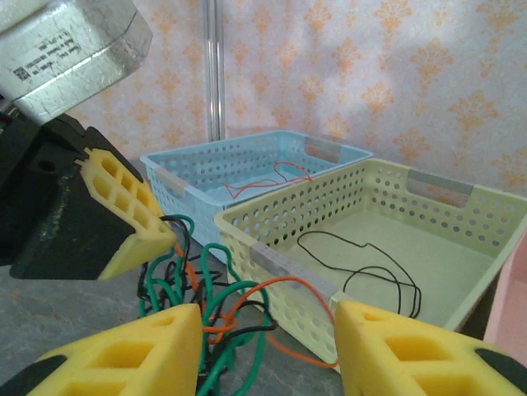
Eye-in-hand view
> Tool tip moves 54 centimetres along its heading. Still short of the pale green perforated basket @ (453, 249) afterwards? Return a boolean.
false
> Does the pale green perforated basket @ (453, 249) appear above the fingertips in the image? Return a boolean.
true
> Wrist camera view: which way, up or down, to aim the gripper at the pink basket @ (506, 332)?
down
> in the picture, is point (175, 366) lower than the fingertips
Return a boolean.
true
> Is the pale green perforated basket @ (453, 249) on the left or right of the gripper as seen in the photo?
right
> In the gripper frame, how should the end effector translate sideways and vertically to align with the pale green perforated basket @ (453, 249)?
right: 23.4 centimetres, then down: 16.5 centimetres
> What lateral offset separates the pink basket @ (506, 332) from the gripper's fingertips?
right: 21.4 centimetres
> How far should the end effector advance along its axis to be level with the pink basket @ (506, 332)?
13.5 centimetres
